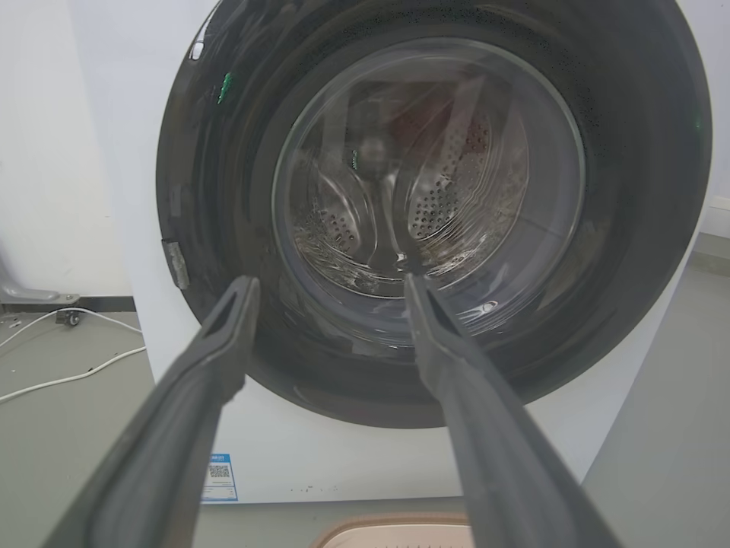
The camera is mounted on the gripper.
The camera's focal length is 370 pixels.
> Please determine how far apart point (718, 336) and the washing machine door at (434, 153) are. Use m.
1.130 meters.
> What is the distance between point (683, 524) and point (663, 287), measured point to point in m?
0.477 meters.
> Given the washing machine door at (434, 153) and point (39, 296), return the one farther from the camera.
Point (39, 296).
